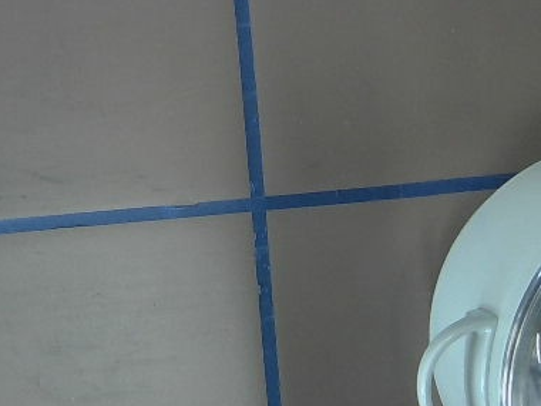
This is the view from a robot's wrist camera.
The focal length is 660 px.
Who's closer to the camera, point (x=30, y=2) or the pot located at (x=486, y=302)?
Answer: pot located at (x=486, y=302)
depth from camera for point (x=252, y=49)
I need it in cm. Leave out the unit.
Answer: 44.8
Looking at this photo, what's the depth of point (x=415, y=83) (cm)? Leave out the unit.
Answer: 45.6
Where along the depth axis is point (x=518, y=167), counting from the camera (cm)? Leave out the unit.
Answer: 46.5
